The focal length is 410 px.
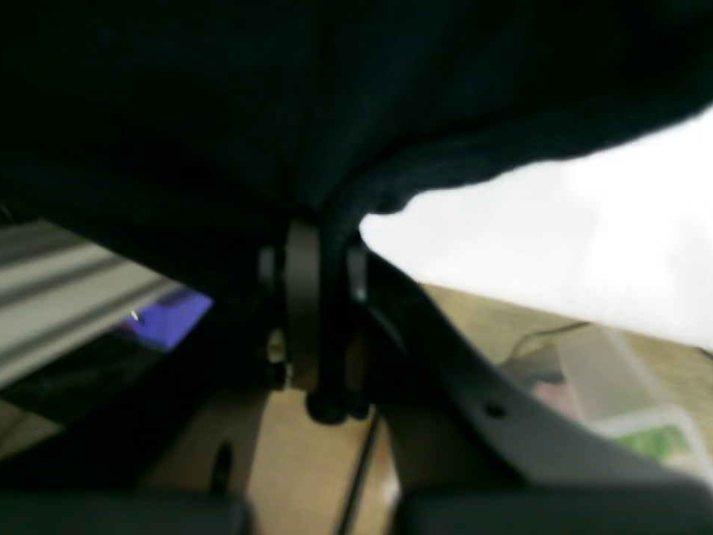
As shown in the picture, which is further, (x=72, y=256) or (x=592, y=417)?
(x=592, y=417)

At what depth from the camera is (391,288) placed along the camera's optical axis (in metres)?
0.090

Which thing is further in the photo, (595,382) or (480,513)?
(595,382)

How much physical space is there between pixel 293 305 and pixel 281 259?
1.2 centimetres

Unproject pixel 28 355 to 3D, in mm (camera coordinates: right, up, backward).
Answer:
(-173, -47, -201)

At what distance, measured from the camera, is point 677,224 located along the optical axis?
0.117 m

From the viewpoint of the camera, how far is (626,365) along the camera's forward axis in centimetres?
73.2

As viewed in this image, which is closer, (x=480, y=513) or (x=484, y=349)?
(x=480, y=513)

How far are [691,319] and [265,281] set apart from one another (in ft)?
0.390

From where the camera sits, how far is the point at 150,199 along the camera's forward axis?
13.1 centimetres

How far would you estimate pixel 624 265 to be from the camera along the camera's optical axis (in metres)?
0.122

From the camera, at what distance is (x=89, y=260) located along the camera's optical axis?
0.750ft

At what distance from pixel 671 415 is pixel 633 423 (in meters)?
0.047

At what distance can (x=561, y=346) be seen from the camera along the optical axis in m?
0.876

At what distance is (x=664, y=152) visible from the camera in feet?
0.378

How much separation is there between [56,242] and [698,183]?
0.281 m

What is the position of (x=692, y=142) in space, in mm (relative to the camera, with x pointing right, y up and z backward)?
(87, 33, -113)

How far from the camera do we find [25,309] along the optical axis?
0.196m

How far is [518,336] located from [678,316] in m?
0.847

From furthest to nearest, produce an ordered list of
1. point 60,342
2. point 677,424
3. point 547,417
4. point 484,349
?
1. point 484,349
2. point 677,424
3. point 60,342
4. point 547,417

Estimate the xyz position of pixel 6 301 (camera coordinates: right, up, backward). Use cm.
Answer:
(-17.4, -1.7, -18.7)

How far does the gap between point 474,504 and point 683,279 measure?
0.115 metres

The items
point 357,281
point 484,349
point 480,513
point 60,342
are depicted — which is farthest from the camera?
point 484,349
